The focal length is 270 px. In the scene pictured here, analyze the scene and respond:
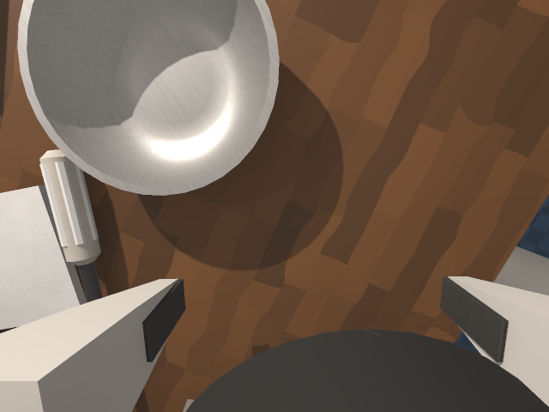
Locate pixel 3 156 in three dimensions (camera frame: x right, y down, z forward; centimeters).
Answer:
(-12.0, -2.2, 12.1)

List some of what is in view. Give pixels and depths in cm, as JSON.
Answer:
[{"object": "tile", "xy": [33, 261], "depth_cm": 12.5}, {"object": "screwdriver", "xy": [73, 217], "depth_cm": 11.2}, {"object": "bowl", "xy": [150, 86], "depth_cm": 11.1}]

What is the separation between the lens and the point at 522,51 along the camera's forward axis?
4.32 inches

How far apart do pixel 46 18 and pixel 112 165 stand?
2.02 inches

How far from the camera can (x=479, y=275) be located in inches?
5.01

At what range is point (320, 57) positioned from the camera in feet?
0.365

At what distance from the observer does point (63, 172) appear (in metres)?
0.109

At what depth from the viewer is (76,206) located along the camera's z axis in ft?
0.371

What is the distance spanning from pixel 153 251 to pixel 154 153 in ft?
0.153

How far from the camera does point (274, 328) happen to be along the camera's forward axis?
13.4 centimetres

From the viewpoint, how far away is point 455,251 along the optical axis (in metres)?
0.125

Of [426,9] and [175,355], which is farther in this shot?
[175,355]

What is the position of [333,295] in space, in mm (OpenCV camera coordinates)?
(28, 43, 130)

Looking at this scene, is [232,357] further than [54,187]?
Yes

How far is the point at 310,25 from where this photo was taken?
0.358ft

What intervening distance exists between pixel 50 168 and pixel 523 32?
195mm

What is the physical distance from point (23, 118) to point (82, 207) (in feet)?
0.155
